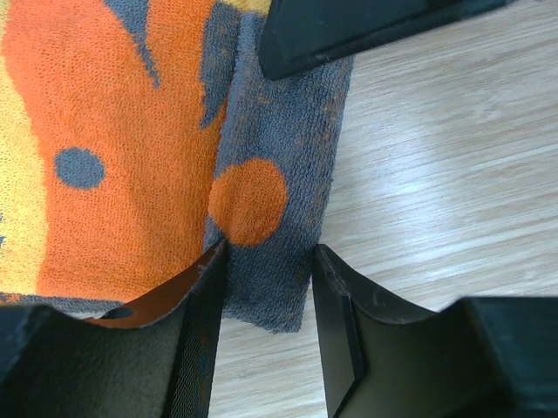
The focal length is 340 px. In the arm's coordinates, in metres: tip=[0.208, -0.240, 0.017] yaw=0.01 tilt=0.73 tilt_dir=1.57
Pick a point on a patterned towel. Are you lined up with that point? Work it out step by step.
Patterned towel: at (152, 145)
Where the gripper would land, going straight down: (272, 252)
Offset right in the picture ≈ -0.050 m
Offset up in the picture ≈ 0.045 m
Picture right, in the arm's axes = (cos(yaw), sin(yaw)) = (cos(0.01), sin(0.01)) = (1.000, 0.010)
Picture up, in the arm's axes = (-sin(yaw), cos(yaw)) = (-0.010, 1.000)
Move = offset right * picture right + offset up * picture up = -0.050 * (1.000, 0.010) + 0.045 * (-0.010, 1.000) = (-0.050, 0.044) m
New position = tip + move = (0.208, -0.240) + (-0.050, 0.044) = (0.158, -0.196) m
Length of the move = sqrt((-0.050)^2 + 0.044^2) = 0.067 m
Lined up (within 0.02 m)? 0.067 >= 0.02, so no
